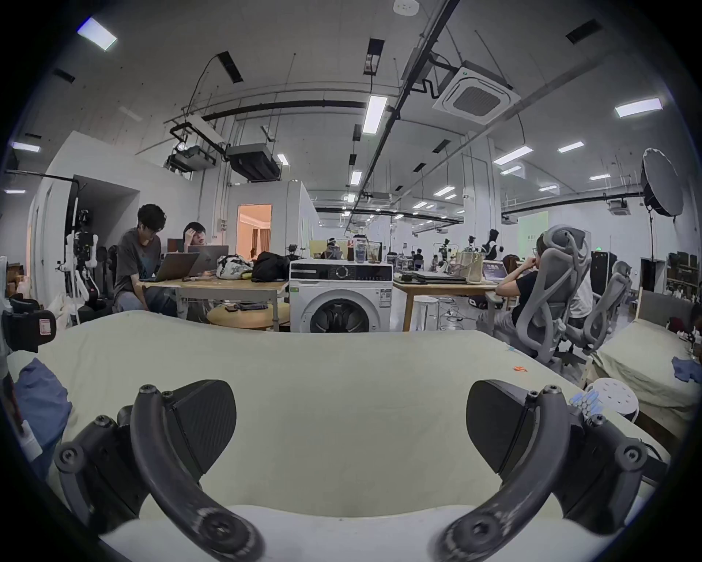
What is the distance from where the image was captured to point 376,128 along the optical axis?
3.309m

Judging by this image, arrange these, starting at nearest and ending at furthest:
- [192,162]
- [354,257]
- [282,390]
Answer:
[282,390]
[354,257]
[192,162]

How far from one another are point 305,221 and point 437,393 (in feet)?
22.378

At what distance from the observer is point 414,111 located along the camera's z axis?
426.1cm

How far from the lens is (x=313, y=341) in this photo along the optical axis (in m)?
0.774

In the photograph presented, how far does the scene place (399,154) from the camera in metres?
6.994

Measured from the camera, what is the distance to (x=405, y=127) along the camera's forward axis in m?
5.247

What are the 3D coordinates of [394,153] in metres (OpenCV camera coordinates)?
(1.680, -4.910, 6.906)

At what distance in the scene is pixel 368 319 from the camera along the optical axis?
46.78 inches

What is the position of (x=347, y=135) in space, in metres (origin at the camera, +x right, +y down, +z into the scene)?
(-0.128, -5.005, 6.032)

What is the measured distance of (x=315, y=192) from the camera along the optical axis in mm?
7855

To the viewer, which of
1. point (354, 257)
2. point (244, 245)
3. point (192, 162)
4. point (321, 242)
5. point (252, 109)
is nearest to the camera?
point (354, 257)

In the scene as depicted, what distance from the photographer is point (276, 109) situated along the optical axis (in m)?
4.259

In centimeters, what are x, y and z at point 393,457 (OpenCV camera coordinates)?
(7.0, 29.0, 25.7)

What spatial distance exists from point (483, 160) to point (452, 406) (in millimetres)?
7319

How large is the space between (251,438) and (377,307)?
968 mm

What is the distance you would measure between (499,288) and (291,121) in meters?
6.820

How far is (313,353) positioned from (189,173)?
676.5cm

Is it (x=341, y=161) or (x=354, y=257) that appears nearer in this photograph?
(x=354, y=257)

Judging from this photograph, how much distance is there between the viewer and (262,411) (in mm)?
353

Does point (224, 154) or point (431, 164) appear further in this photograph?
point (431, 164)

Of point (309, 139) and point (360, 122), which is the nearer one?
point (360, 122)

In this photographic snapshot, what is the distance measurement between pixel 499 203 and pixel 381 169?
486.6 centimetres
